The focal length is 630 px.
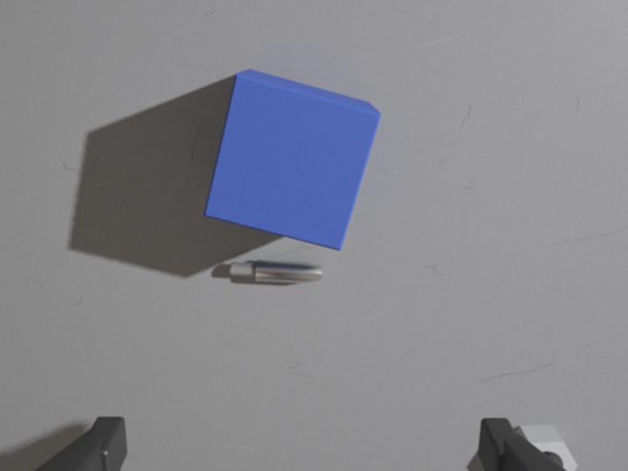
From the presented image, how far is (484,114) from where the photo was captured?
248mm

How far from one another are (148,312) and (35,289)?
4.9 centimetres

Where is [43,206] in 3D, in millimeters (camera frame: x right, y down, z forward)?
(-112, -12, 258)

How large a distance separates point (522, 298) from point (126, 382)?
17.9 centimetres

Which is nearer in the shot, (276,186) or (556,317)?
(276,186)

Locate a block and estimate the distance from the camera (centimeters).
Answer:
[290,159], 20.4 centimeters

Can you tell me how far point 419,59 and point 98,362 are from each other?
18.8 centimetres

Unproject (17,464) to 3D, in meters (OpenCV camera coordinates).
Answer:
(-0.139, 0.107, 0.293)

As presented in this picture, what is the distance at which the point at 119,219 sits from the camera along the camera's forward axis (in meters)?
0.26

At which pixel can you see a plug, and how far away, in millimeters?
[278,270], 257 millimeters

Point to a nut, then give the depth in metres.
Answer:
(549,442), 0.275 metres

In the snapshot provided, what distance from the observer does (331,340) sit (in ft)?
0.91

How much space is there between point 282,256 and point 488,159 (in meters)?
0.09

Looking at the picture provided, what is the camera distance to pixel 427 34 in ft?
0.78

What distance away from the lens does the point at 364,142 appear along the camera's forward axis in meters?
0.20

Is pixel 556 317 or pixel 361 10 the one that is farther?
pixel 556 317

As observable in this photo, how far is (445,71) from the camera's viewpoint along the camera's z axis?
0.797 ft

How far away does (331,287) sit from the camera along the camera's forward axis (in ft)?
0.88

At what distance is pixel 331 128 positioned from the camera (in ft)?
0.66
